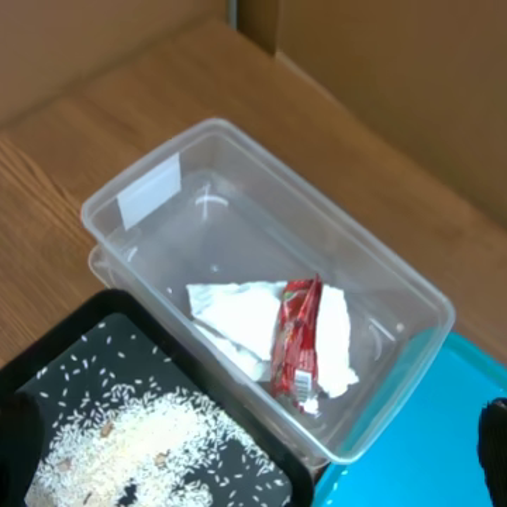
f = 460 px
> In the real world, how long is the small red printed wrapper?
4.7 in
